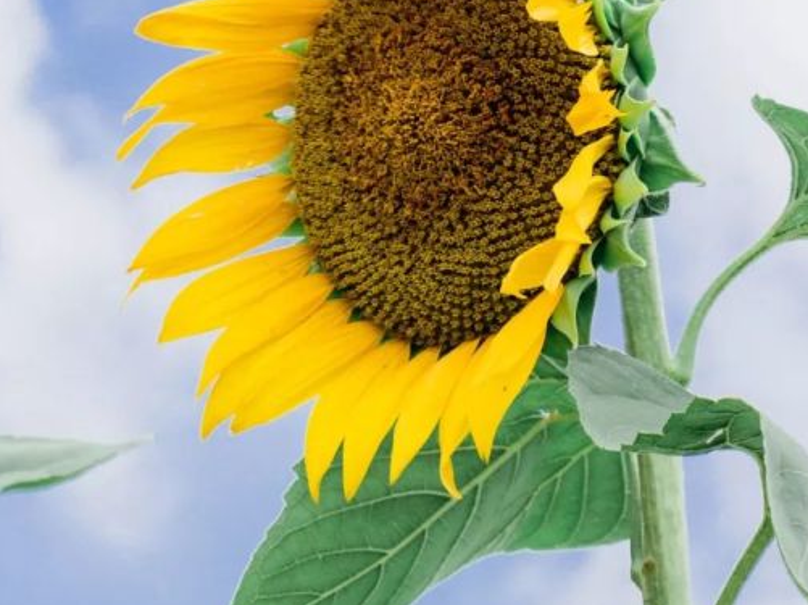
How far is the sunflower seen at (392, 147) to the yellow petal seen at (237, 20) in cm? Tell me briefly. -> I get 6.2 centimeters.
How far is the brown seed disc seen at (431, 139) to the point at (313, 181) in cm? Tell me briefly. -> I get 4.7 centimeters.
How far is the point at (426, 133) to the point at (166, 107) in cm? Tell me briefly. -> I get 8.1 centimeters.
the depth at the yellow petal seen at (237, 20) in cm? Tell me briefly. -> 86.7 centimeters from the camera.
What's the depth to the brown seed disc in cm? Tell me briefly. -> The camera is 84.7 centimeters from the brown seed disc.
